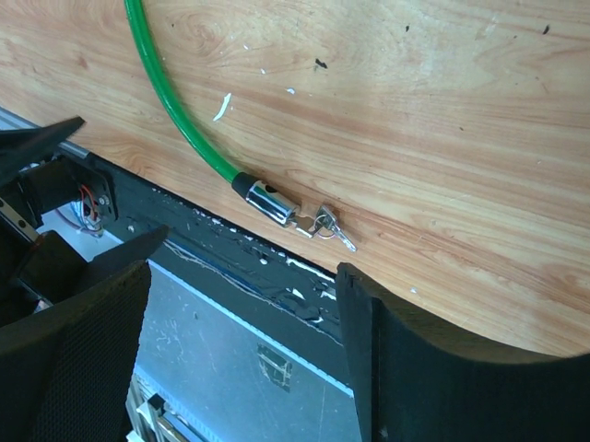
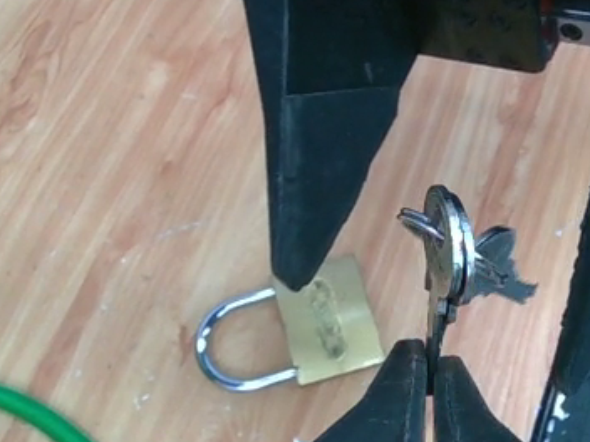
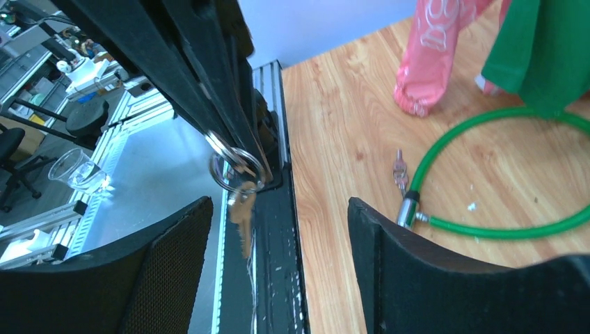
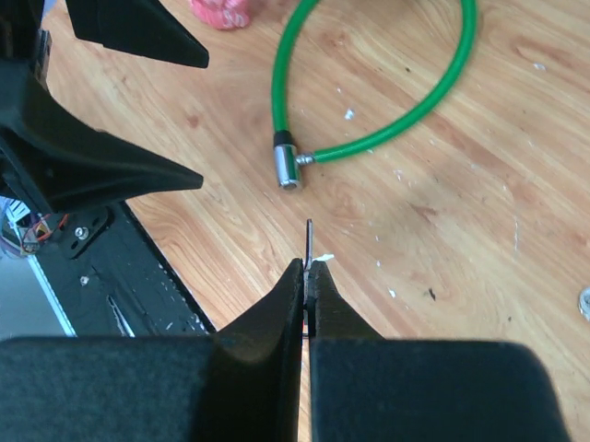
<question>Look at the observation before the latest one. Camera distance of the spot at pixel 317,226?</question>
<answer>16.9 inches.</answer>
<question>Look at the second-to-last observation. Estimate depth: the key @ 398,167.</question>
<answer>17.1 inches.</answer>
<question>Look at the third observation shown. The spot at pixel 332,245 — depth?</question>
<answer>15.9 inches.</answer>
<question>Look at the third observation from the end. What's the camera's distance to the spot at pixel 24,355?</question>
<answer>17.0 inches.</answer>
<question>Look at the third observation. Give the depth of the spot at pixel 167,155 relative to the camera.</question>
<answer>27.5 inches.</answer>
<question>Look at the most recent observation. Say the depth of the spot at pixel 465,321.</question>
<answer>11.2 inches.</answer>
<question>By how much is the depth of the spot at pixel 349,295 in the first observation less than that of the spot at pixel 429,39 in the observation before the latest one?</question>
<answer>9.7 inches.</answer>
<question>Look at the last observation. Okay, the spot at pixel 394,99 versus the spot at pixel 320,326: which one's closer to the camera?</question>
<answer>The spot at pixel 320,326.</answer>
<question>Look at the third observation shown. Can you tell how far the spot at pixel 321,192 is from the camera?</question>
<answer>18.3 inches.</answer>
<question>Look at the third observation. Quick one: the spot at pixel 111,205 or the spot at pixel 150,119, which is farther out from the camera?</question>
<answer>The spot at pixel 150,119.</answer>
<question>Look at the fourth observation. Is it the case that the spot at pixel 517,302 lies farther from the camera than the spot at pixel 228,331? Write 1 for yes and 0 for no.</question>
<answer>1</answer>
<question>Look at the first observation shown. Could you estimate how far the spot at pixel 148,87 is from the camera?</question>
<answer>14.1 inches.</answer>
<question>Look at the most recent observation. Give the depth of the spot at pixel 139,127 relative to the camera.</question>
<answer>18.3 inches.</answer>
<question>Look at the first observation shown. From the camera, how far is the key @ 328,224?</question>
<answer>11.9 inches.</answer>
